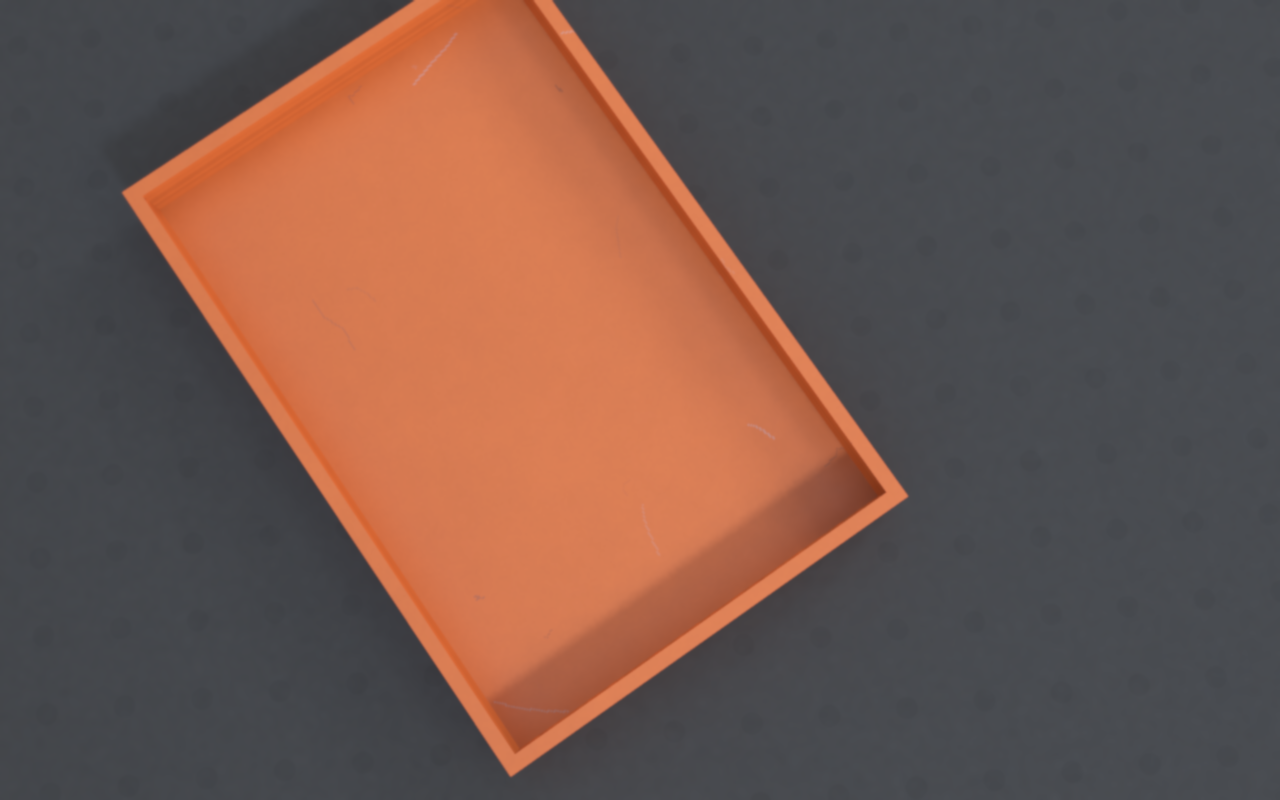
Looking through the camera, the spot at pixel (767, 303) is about 21 centimetres away.
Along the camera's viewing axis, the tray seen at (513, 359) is 22 centimetres out.
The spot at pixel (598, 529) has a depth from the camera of 22 centimetres.
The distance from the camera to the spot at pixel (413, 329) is 22 centimetres.
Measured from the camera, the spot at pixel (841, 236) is 23 centimetres away.
